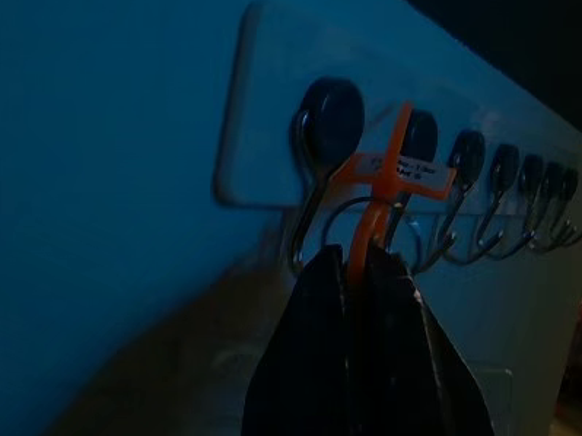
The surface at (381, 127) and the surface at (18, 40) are 8.0 centimetres apart.
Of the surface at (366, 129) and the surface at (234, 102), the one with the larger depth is the surface at (366, 129).
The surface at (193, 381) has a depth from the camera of 10.9 centimetres.
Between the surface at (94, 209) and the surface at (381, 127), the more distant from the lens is the surface at (381, 127).
